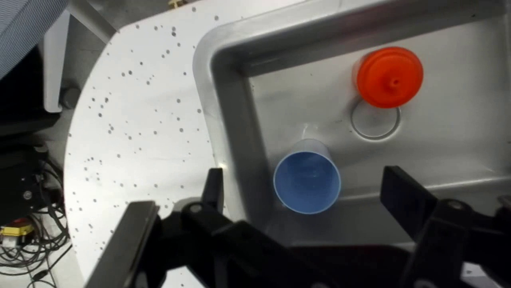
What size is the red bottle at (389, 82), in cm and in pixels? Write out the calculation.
Actual size ≈ 3.4 cm
Edge pixels: (389, 47), (389, 108)
Size in pixels = 108 - 47 = 61 px
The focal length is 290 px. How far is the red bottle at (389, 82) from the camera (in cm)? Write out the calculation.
Distance = focal length * actual size / size in pixels = 290 * 3.4 / 61 = 16.2 cm
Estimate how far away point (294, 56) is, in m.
0.263
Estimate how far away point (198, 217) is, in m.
0.103
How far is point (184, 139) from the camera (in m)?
0.233
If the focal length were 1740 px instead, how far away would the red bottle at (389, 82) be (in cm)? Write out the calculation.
Distance = focal length * actual size / size in pixels = 1740 * 3.4 / 61 = 97.0 cm
